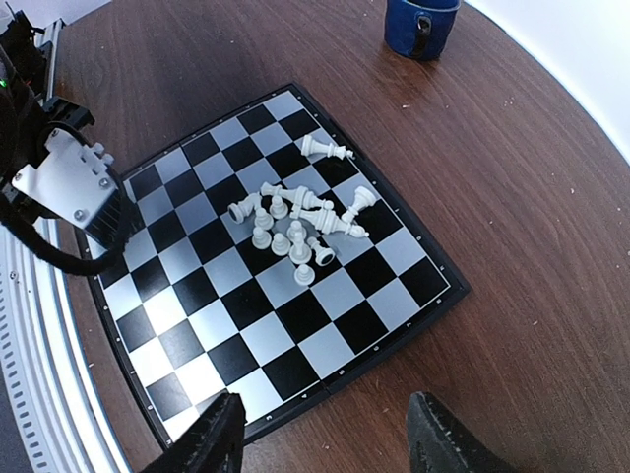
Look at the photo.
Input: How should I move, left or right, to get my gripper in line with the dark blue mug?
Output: right
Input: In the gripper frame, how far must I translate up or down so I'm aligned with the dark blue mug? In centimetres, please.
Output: up 17.3 cm
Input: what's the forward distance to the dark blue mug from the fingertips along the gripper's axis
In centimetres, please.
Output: 30.7 cm
